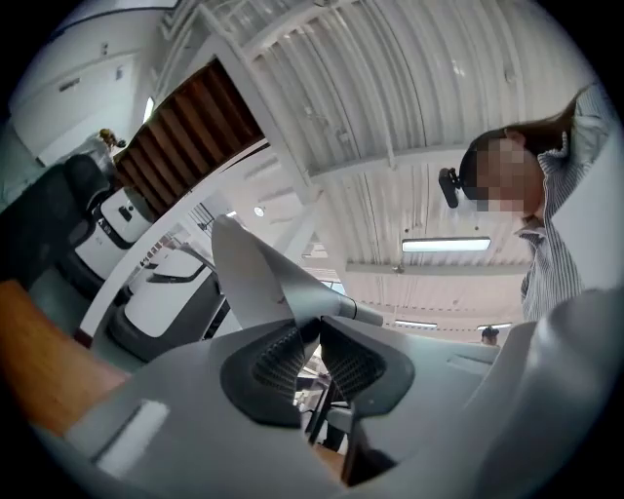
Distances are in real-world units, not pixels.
The vector from pixel column 391, row 285 to pixel column 281, row 249 has a length of 2.79 m.
Pixel column 354, row 236 and pixel column 272, row 112 sit about 2.10 m from each other.
Looking through the camera, pixel column 281, row 249 is about 1.41 m away.
The Euclidean distance from pixel column 376, row 179 to pixel column 366, row 185 measures 0.16 m.
